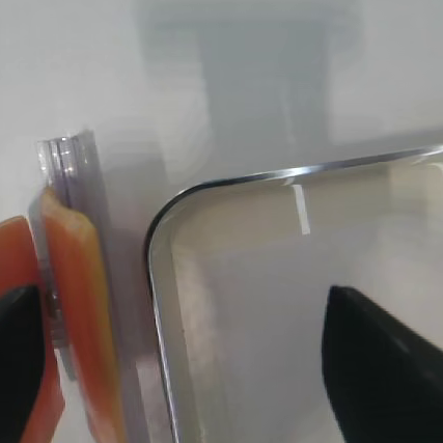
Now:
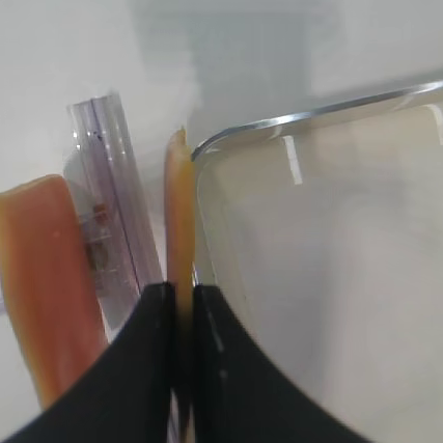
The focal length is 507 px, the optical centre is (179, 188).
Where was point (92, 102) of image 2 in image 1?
[64, 138]
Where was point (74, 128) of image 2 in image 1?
[42, 164]
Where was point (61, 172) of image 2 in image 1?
[25, 212]
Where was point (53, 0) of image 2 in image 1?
[28, 27]
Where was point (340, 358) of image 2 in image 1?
[317, 428]
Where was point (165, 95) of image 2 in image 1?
[143, 136]
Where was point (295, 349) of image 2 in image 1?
[268, 415]
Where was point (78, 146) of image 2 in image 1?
[46, 183]
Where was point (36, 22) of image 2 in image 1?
[9, 49]
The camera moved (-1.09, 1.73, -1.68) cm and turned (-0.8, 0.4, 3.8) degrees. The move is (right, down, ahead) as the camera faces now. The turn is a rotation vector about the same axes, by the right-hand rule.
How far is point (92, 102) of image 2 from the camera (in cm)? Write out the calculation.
In image 1: (64, 138)
Lens distortion: small
With the camera's turn undone = (64, 138) rotated by (0.8, -0.4, -3.8) degrees = (57, 139)
Parallax in y = 139 - 102 = 37 px
Pixels from centre = 139 - 188 = -49 px
Depth = (focal length × move down - pixels from centre × move ahead) / parallax = (507 × 1.73 - (-49) × (-1.68)) / 37 = (877.11 - 82.32) / 37 = 794.79 / 37 = 21.5 cm
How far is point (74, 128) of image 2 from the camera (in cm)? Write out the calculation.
In image 1: (42, 164)
Lens distortion: small
With the camera's turn undone = (42, 164) rotated by (0.8, -0.4, -3.8) degrees = (37, 166)
Parallax in y = 166 - 128 = 38 px
Pixels from centre = 166 - 188 = -22 px
Depth = (focal length × move down - pixels from centre × move ahead) / parallax = (507 × 1.73 - (-22) × (-1.68)) / 38 = (877.11 - 36.96) / 38 = 840.15 / 38 = 22.1 cm
